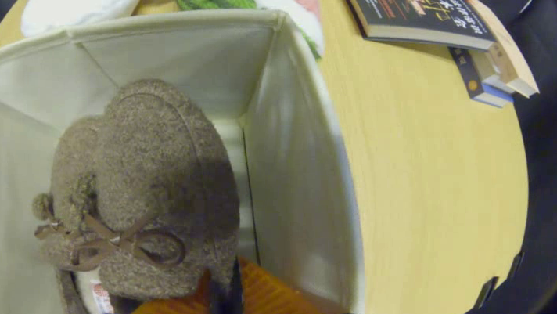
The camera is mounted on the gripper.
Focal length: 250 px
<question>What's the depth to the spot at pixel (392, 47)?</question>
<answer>34.2 centimeters</answer>
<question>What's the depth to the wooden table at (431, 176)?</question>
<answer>29.6 centimeters</answer>
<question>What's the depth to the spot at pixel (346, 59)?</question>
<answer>31.0 centimeters</answer>
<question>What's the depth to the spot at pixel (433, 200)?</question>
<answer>28.8 centimeters</answer>
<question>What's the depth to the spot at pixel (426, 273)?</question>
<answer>26.4 centimeters</answer>
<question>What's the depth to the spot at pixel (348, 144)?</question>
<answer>27.6 centimeters</answer>
